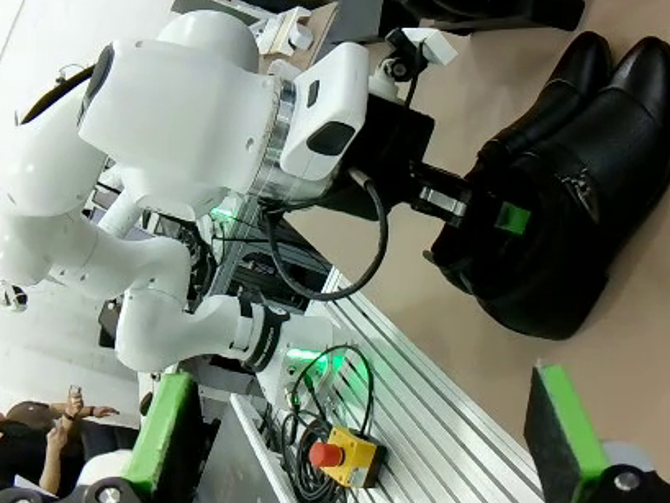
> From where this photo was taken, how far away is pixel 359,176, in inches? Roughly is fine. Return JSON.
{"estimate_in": 16}
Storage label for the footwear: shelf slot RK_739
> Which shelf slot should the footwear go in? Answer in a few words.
Shelf slot RK_739
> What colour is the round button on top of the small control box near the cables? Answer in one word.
Red
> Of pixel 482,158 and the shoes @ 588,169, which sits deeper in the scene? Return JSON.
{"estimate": "pixel 482,158"}
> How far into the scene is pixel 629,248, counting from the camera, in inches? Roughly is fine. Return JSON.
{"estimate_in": 17}
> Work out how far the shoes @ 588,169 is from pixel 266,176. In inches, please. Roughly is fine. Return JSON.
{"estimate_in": 9}
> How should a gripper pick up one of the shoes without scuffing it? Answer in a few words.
Grip the opening's edge gently
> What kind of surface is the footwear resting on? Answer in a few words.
A plain tan tabletop
